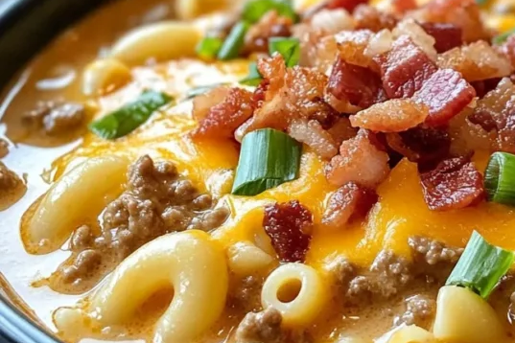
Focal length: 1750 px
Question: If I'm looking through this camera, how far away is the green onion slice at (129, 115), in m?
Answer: about 0.328 meters

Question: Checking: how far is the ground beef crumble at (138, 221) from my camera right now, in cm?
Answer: about 30.2 centimeters

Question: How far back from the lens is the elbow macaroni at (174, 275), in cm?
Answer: about 28.6 centimeters

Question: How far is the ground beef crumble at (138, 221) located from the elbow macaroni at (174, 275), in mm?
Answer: about 20 millimeters

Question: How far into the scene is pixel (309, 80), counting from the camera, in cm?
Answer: about 31.4 centimeters

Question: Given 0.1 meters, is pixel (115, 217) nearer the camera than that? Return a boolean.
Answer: false

